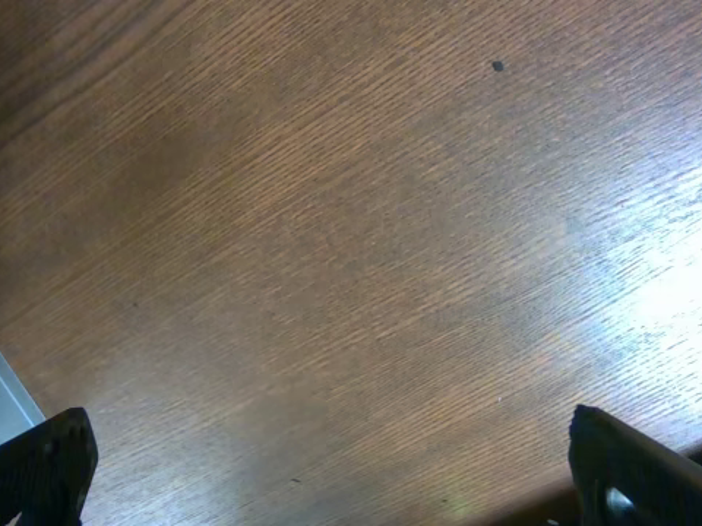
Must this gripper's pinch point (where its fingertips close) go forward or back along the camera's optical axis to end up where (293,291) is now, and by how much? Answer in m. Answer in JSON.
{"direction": "forward", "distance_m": 0.144}

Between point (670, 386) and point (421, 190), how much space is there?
155 millimetres

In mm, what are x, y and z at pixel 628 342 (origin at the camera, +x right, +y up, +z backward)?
(133, -38, -235)

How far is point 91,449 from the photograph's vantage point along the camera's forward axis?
9.3cm

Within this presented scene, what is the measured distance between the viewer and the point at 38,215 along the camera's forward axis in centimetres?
23.8

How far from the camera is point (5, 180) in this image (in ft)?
0.769

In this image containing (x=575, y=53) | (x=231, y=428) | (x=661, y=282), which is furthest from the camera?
(x=231, y=428)

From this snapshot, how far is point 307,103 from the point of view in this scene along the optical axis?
0.218m

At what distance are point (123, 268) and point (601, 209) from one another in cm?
23.5

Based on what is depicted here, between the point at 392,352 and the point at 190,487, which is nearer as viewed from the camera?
the point at 392,352

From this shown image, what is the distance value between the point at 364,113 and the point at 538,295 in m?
0.120

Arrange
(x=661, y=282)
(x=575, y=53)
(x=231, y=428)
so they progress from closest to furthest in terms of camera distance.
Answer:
(x=575, y=53), (x=661, y=282), (x=231, y=428)

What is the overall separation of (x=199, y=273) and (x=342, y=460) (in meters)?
0.128

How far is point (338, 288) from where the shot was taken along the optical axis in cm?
23.7

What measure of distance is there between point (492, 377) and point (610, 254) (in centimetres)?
8.1

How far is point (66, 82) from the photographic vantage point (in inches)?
8.72

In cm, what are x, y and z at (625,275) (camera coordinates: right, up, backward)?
(12.7, -0.6, -22.8)

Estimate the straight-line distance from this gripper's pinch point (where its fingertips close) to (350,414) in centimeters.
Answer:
16.5

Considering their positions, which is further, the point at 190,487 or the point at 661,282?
the point at 190,487

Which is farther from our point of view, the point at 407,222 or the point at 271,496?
the point at 271,496

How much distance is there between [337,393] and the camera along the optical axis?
0.251m

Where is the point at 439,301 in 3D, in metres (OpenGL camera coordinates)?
(0.043, -0.019, -0.236)

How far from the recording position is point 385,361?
0.245 metres

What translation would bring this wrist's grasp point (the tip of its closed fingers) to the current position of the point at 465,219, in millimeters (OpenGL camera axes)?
(60, 55, -132)

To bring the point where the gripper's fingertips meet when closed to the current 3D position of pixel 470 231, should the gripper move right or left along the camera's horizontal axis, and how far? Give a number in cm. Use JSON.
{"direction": "right", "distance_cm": 6.2}

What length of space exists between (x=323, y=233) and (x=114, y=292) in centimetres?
11.7

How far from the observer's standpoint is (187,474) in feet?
0.880
